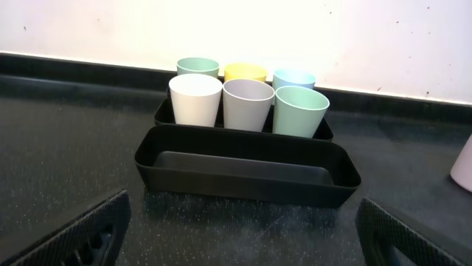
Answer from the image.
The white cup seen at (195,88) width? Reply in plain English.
66 millimetres wide.

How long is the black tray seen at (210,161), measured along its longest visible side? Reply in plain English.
That's around 271 millimetres.

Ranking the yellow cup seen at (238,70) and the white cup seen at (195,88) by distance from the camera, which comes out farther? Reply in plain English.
That's the yellow cup.

